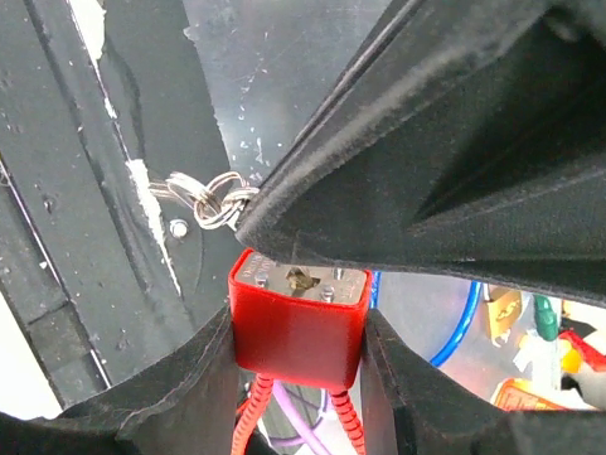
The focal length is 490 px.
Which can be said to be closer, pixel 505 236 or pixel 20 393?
pixel 505 236

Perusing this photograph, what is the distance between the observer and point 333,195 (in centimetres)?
8.5

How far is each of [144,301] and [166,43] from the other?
158 mm

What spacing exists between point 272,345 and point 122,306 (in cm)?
21.8

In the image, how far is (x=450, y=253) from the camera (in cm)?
8.9

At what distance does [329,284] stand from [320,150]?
49mm

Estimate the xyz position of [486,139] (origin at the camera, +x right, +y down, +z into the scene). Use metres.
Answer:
(0.026, -0.012, 0.069)

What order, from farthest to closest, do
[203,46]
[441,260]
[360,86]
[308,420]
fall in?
[308,420]
[203,46]
[441,260]
[360,86]

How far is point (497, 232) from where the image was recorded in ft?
0.266

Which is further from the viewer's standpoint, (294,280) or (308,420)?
(308,420)

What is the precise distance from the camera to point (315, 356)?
120mm

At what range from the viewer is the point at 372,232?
0.090 meters

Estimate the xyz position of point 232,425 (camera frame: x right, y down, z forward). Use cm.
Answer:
(-1.6, 4.6, 11.3)

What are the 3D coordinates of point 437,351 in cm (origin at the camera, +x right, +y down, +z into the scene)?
(14.7, 13.5, 52.4)

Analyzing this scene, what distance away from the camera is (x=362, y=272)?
0.118m

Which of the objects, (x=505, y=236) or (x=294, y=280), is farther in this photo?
(x=294, y=280)

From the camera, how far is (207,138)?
0.325 meters

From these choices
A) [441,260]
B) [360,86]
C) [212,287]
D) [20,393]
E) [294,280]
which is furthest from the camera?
[212,287]

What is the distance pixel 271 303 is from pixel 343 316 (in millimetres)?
17

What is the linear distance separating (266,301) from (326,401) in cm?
34.7

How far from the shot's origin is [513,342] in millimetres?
627

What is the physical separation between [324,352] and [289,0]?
0.294 metres

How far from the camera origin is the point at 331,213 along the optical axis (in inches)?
3.48
